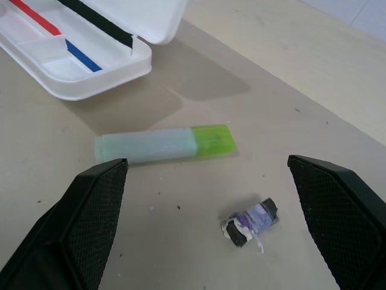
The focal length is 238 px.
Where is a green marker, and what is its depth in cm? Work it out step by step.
Location: (163, 146)
Edge pixels: (95, 151), (233, 139)
Apparent size = sqrt((233 - 95)^2 + (151 - 139)^2) = 139 px
True size ≈ 10.8 cm
Depth = focal length * true size / apparent size = 238 * 10.8 / 139 = 18.5 cm
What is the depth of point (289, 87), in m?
0.300
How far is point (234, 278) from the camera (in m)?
0.141
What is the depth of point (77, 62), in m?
0.233
